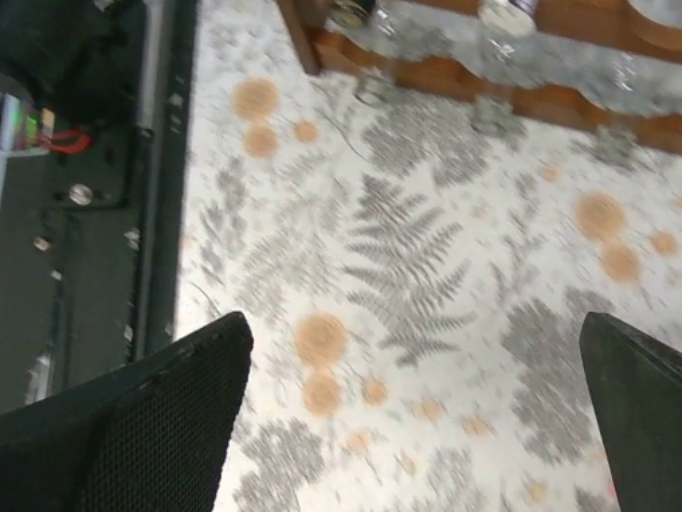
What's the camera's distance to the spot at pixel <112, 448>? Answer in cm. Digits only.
8.8
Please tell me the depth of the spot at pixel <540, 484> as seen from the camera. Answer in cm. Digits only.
39.8
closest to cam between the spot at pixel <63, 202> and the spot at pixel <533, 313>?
spot at pixel <533, 313>
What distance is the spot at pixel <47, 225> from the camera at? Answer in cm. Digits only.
50.7
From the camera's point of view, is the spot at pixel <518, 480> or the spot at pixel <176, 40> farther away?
spot at pixel <176, 40>
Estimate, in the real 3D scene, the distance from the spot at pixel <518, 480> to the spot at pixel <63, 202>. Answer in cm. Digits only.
41.8
